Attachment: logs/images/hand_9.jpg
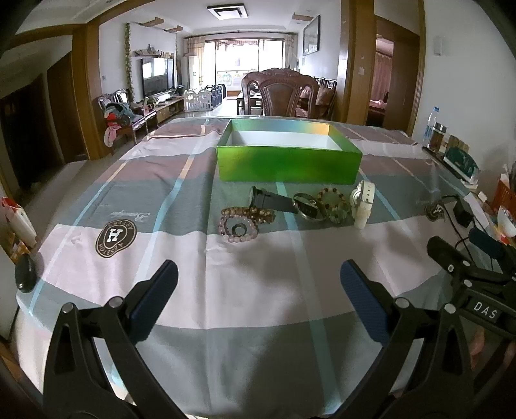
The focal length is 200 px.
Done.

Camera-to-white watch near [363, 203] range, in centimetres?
26.2 centimetres
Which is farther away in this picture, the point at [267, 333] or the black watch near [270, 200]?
the black watch near [270, 200]
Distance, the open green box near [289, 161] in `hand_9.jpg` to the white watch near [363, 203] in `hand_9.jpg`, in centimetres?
15.0 centimetres
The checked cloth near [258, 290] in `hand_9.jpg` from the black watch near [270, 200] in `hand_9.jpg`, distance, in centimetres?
13.7 centimetres
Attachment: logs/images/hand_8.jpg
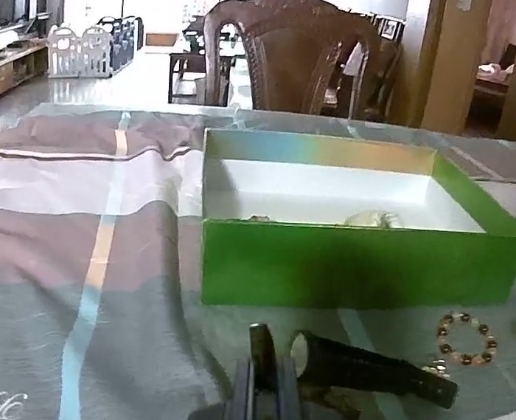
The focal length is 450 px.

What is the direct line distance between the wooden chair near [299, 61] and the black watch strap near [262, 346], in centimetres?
104.8 centimetres
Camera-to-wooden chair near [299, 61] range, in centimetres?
109.4 centimetres
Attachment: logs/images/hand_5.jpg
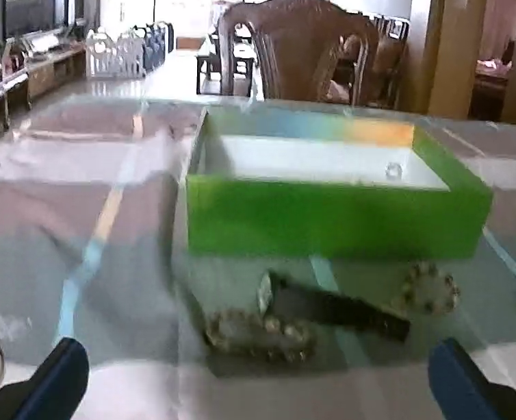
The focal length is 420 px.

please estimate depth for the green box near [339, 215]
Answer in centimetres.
34.2 centimetres
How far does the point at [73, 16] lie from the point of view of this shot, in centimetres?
491.5 centimetres
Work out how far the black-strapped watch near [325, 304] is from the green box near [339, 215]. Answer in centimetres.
8.9 centimetres
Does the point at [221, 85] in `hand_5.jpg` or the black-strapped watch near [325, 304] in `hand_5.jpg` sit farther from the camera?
the point at [221, 85] in `hand_5.jpg`
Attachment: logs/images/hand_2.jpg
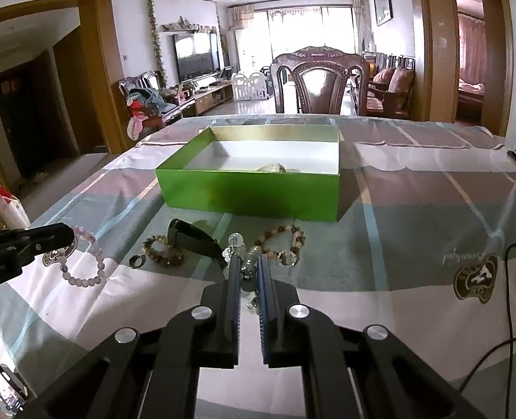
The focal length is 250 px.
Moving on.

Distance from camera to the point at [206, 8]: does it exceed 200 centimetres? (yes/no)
yes
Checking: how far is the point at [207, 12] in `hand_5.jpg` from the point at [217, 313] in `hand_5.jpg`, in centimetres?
594.5 centimetres
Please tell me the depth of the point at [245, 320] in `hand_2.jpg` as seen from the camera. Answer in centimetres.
23.1 centimetres
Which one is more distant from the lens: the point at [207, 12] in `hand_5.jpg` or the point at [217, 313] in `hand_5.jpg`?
the point at [207, 12] in `hand_5.jpg`
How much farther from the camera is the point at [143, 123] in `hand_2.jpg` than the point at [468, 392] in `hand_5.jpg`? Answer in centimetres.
277.5 centimetres
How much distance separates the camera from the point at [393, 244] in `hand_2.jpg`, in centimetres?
28.7 centimetres
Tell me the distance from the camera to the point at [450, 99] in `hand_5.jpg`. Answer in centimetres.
223.1 centimetres
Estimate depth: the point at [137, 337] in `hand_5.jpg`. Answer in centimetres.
26.2 centimetres
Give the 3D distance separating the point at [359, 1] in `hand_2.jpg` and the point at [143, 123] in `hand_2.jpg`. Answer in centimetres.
519.9 centimetres
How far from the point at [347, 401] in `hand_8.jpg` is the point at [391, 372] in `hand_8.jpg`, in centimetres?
3.3 centimetres
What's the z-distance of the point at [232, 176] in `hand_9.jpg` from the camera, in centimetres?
36.5 centimetres
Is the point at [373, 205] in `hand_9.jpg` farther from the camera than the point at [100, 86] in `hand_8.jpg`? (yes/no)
no
